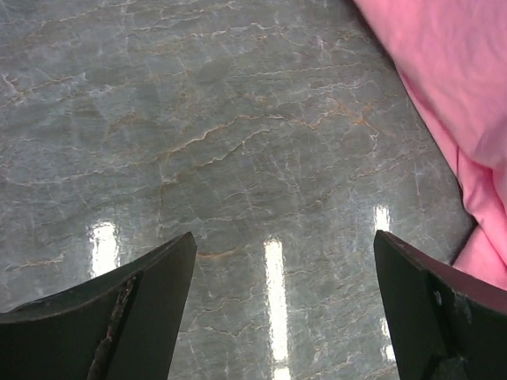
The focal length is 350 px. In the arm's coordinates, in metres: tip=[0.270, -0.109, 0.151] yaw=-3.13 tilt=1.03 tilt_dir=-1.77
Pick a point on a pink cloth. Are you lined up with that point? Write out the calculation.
Pink cloth: at (477, 49)
Going straight down, the gripper lands at: (228, 239)
Error right in the picture ≈ 0.208 m
Error up in the picture ≈ 0.166 m
Picture right, in the arm's axes = (cos(yaw), sin(yaw)) = (cos(-3.13), sin(-3.13)) = (-1.000, -0.012)
Picture up, in the arm's axes = (-sin(yaw), cos(yaw)) = (0.012, -1.000)
Move = error right × picture right + error up × picture up = 0.208 × (-1.000, -0.012) + 0.166 × (0.012, -1.000) = (-0.206, -0.168) m
Target = tip + move = (0.270, -0.109) + (-0.206, -0.168) = (0.064, -0.277) m
Length of the move = √((-0.206)² + (-0.168)²) = 0.266 m
Lined up (within 0.02 m)? 0.266 ≥ 0.02, so no
